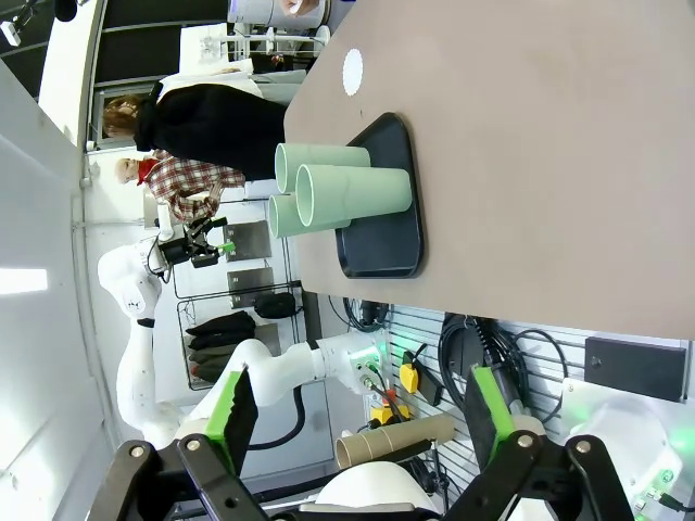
The width of the cup at (333, 194) is 0.072 m.
The estimated depth of the cup at (333, 194) from the camera is 0.513 m.
The longest visible dimension of the cup at (333, 194) is 0.171 m.
